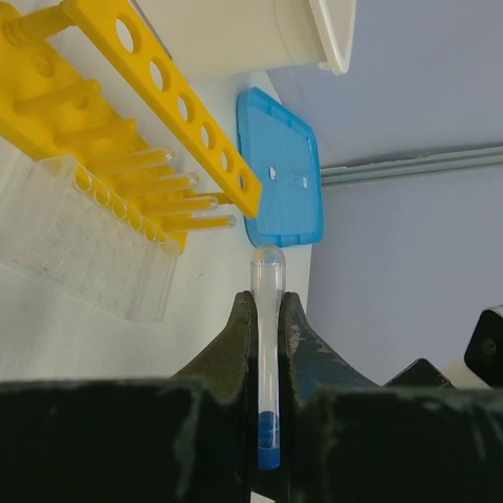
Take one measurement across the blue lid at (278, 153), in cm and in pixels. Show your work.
Real size ≈ 24.1 cm
Edge pixels: (274, 101), (286, 245)
Size in the image = √((286 - 274)² + (245 - 101)²) = 144 px
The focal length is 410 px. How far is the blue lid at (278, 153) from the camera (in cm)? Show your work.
Depth = focal length · real size / size in the image = 410 · 24.1 / 144 = 68.6 cm
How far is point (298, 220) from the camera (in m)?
0.75
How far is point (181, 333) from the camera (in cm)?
42.6
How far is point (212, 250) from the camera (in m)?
0.49
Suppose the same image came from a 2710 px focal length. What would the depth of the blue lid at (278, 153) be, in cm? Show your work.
Depth = focal length · real size / size in the image = 2710 · 24.1 / 144 = 453.5 cm
